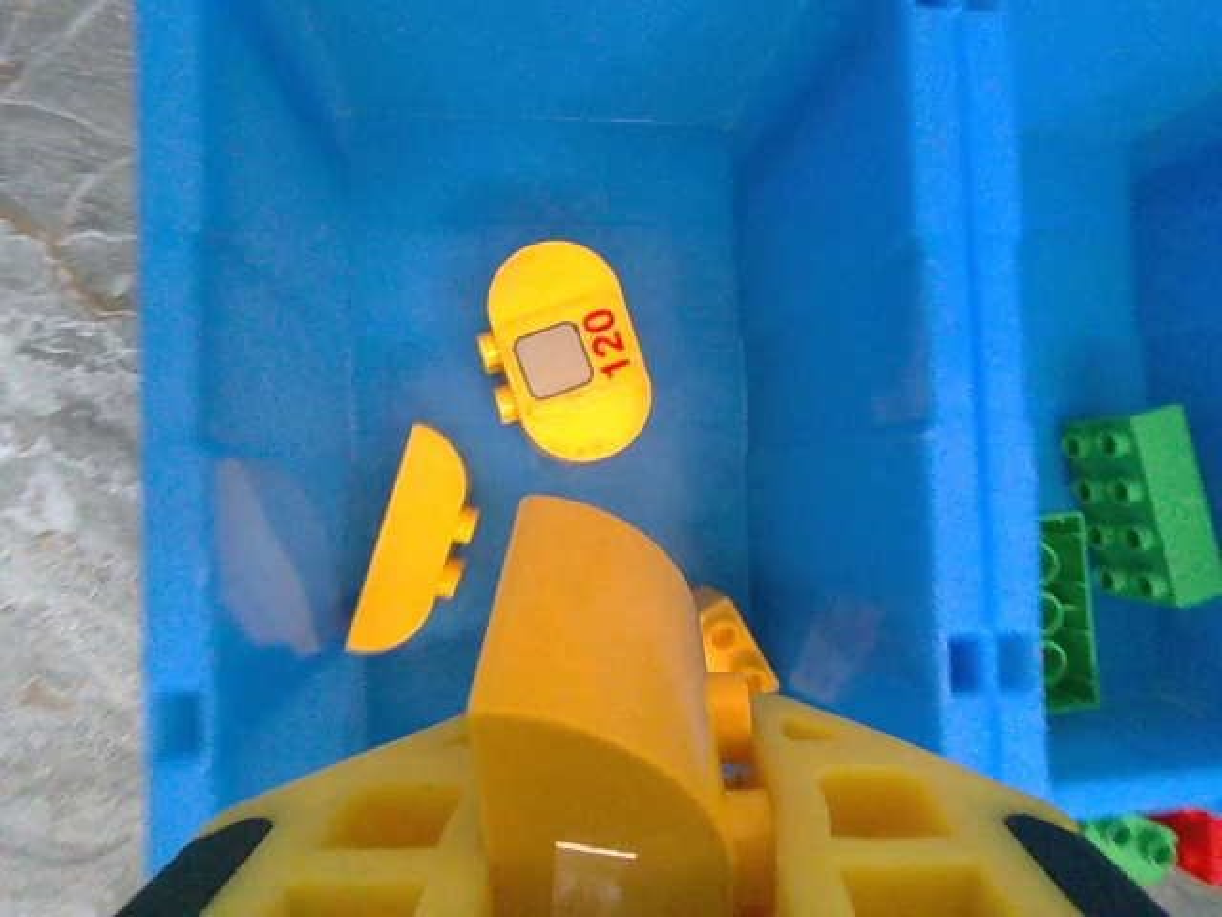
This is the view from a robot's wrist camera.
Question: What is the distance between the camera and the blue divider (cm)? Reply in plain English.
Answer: 14.4 cm, roughly.

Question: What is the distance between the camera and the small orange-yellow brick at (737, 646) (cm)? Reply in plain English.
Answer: 21.9 cm, roughly.

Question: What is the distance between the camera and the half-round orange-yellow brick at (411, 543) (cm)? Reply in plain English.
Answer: 20.3 cm, roughly.

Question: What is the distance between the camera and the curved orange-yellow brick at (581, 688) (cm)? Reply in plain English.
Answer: 5.9 cm, roughly.

